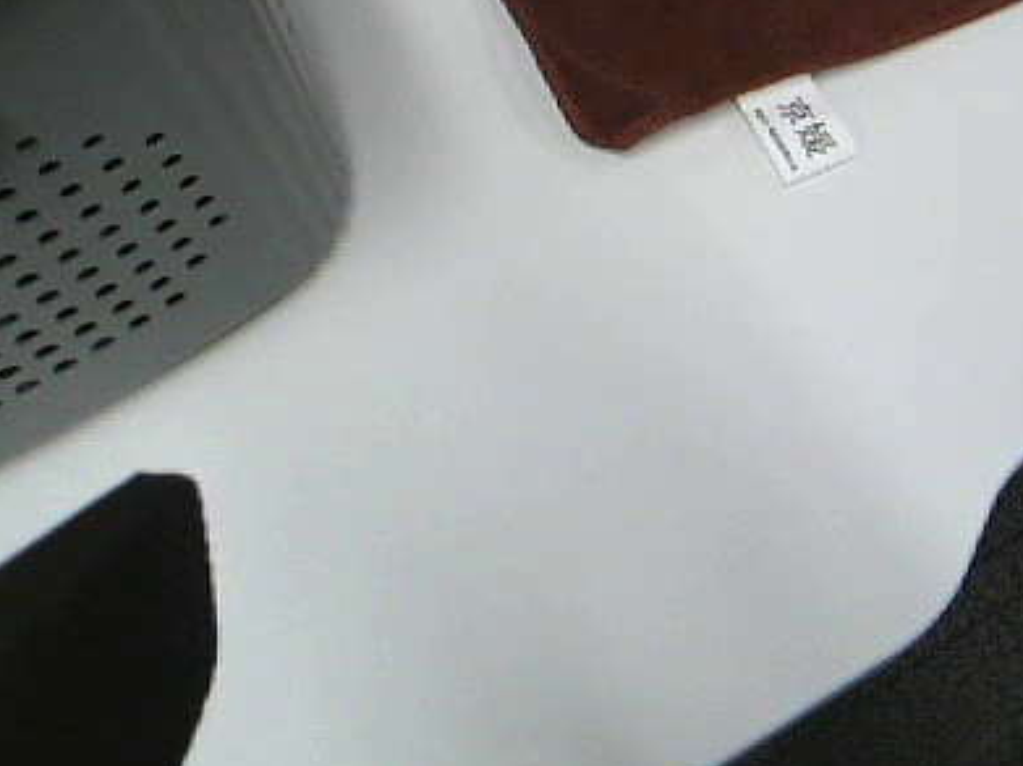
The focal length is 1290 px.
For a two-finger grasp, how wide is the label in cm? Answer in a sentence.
The true width of the label is 2.4 centimeters.
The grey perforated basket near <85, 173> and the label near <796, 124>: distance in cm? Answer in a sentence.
The vector from the grey perforated basket near <85, 173> to the label near <796, 124> has a length of 20.4 centimeters.
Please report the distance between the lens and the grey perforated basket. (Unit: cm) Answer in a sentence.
The z-distance from the camera to the grey perforated basket is 28.6 centimeters.
